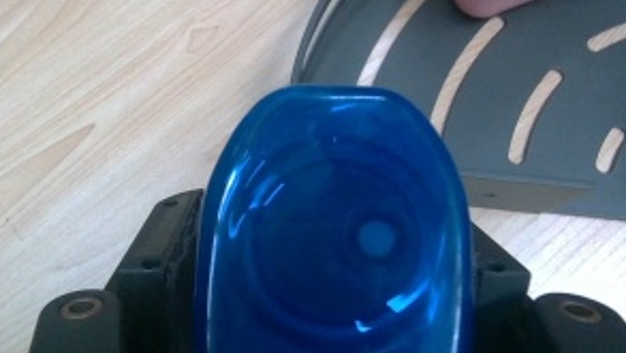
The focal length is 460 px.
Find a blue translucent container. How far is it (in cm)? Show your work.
Position in the image: (336, 274)
Edges: (197, 272), (471, 272)
Size in the image = 471 - 197 = 274 px
True size: about 4.6 cm
Distance = focal length * true size / size in the image = 460 * 4.6 / 274 = 7.7 cm
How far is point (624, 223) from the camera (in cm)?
21.3
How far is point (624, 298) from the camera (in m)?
0.205
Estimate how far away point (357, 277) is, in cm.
7.7
